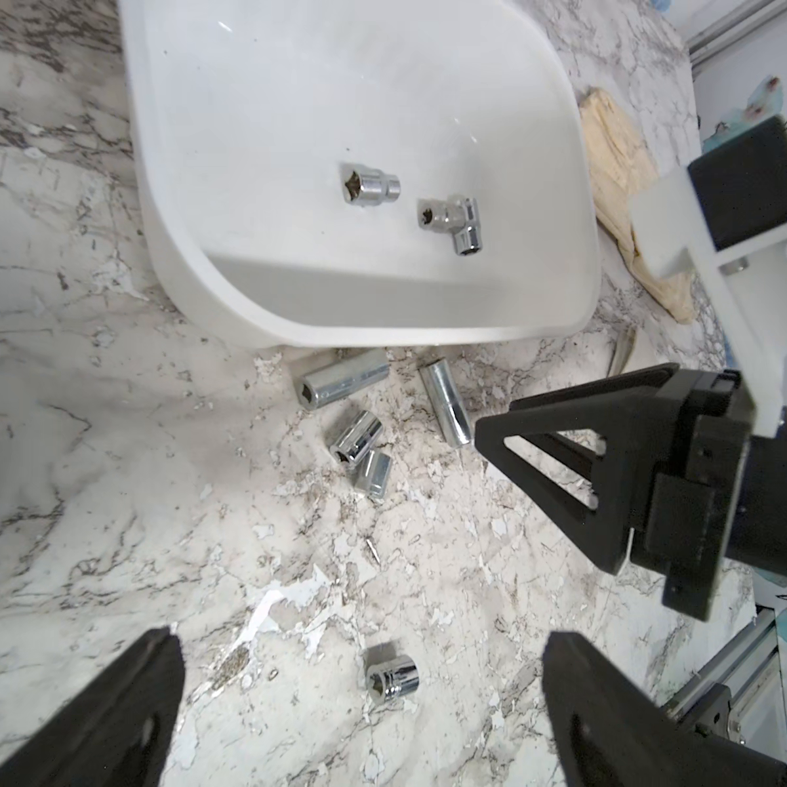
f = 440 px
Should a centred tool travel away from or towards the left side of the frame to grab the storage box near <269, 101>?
towards

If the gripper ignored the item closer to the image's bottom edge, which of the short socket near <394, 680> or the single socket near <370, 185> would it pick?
the single socket

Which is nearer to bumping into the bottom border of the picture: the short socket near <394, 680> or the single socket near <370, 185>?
the short socket

